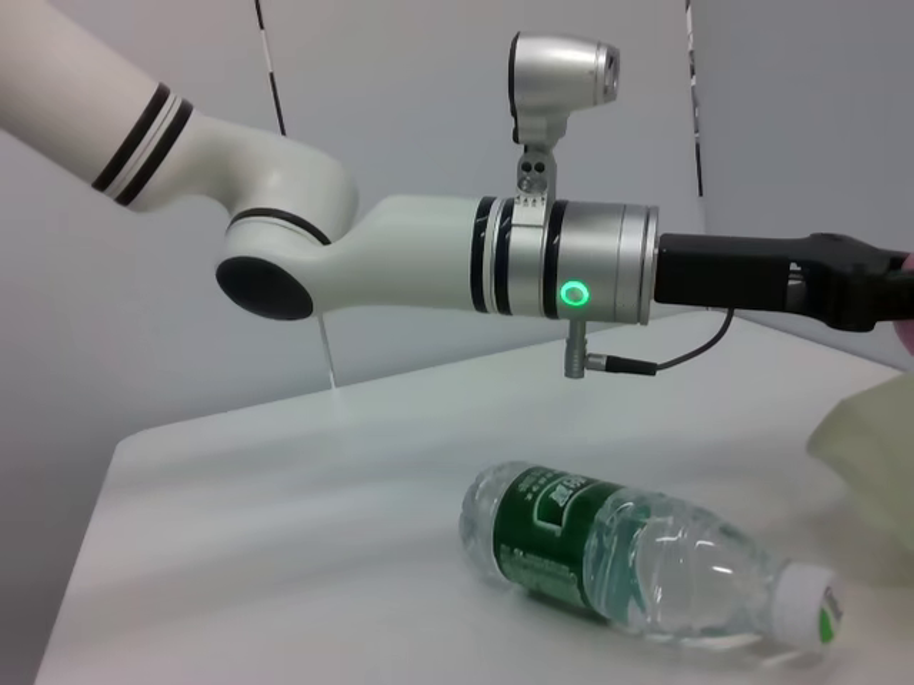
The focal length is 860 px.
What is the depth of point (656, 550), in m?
0.365
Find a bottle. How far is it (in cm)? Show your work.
Position in the image: (630, 560)
Edge pixels: (463, 502), (837, 627)
Size in pixels = √((837 − 463)² + (627 − 502)²) = 394 px
Physical size ≈ 17.9 cm
Distance from the camera = focal length × physical size ÷ size in pixels = 860 × 17.9 ÷ 394 = 39.1 cm
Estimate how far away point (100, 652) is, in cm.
44.0
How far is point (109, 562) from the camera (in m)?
0.536
